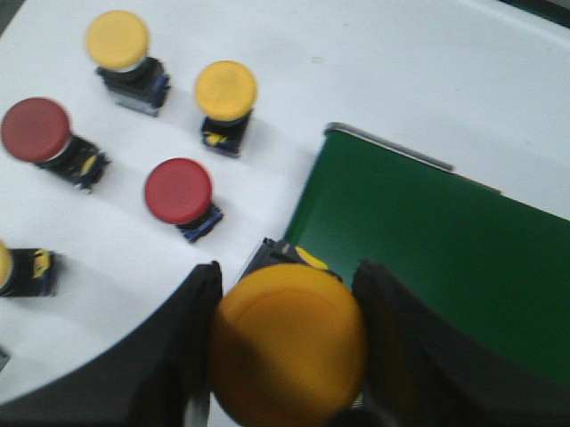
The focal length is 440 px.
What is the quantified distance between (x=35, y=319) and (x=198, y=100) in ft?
0.600

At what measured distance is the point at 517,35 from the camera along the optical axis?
0.373 metres

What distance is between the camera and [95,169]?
299 mm

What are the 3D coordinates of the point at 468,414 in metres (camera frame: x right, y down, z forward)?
(0.026, 0.031, 0.062)

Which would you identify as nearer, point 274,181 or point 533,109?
point 274,181

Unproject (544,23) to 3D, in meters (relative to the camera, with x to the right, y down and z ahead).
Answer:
(0.223, -0.147, 0.378)

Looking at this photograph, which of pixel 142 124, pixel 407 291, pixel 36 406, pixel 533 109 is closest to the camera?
pixel 36 406

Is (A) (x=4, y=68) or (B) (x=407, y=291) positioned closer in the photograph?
(B) (x=407, y=291)

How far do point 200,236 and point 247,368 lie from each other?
0.209 m

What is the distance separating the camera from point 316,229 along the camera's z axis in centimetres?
25.0

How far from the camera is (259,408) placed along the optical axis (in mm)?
98

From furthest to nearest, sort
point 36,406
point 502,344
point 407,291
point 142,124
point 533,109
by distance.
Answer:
1. point 533,109
2. point 142,124
3. point 502,344
4. point 407,291
5. point 36,406

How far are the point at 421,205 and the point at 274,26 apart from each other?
197mm

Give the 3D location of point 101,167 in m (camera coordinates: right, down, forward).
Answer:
(-0.130, -0.018, 0.309)

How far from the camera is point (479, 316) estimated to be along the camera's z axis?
24.5 centimetres

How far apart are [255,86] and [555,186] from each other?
24.8 cm

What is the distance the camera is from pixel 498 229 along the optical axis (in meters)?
0.258

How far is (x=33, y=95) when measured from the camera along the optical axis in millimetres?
330

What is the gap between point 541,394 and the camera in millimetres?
63

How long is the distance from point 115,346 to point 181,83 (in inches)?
11.40

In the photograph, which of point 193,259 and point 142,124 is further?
point 142,124

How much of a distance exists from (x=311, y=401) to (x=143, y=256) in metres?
0.233

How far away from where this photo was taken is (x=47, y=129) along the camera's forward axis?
0.247 meters
